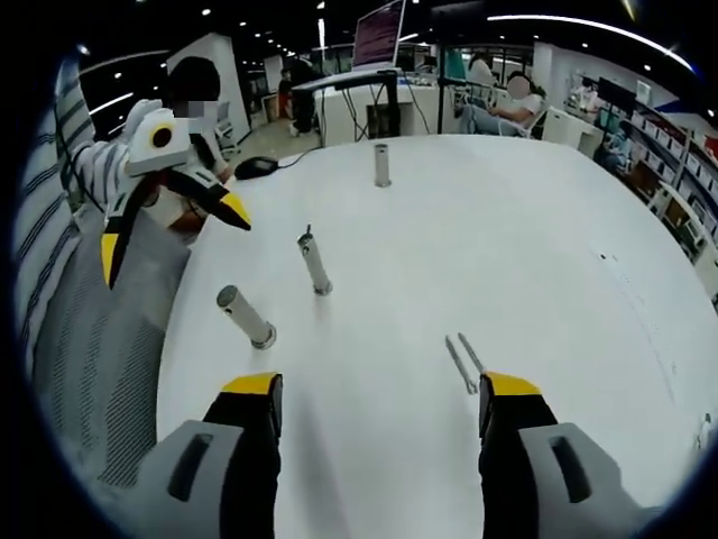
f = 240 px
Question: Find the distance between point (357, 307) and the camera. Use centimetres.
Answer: 20.7

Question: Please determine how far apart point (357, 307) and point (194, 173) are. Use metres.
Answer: 0.232

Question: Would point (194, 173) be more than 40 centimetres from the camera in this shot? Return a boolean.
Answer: false

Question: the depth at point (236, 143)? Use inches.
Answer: 122.8

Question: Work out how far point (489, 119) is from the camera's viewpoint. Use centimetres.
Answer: 145.7

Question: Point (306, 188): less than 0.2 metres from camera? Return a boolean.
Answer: false

